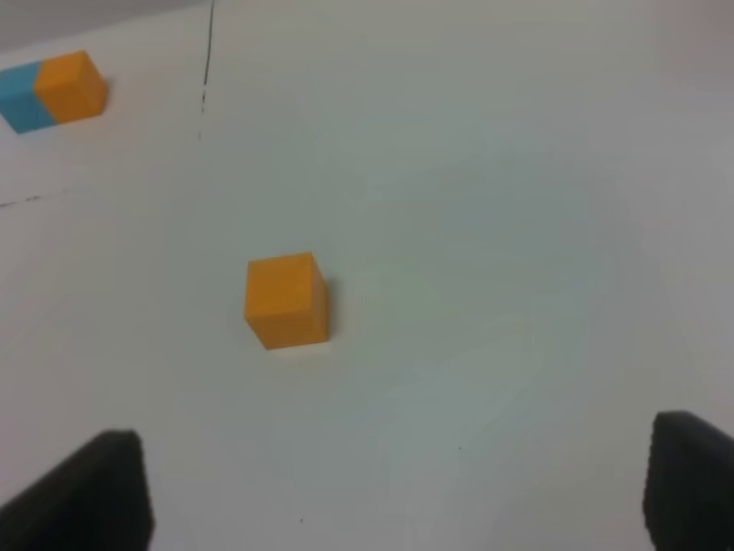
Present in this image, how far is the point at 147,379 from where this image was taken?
37.4 cm

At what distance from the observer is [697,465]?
0.333 feet

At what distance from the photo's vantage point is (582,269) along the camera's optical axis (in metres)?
0.371

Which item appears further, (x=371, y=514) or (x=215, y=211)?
(x=215, y=211)

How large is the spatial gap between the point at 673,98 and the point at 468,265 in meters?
0.179

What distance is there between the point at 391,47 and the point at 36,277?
28.9cm

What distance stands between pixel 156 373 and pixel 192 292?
0.054m

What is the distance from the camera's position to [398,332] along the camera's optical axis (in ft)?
1.200

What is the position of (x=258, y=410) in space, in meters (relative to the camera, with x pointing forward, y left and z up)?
(0.352, 0.056, -0.067)

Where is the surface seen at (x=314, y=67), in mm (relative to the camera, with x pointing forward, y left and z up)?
(514, 40, 153)

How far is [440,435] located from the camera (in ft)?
1.077

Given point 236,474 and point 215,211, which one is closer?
point 236,474

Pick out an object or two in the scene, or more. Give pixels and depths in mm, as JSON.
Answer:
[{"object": "template", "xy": [52, 91], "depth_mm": 498}, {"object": "orange cube", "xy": [288, 299], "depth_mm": 346}]

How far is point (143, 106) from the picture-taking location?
1.699 feet

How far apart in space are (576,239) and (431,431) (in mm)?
136

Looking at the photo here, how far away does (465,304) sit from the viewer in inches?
14.53

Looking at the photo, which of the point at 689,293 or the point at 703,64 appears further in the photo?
the point at 703,64

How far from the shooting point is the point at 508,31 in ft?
1.653
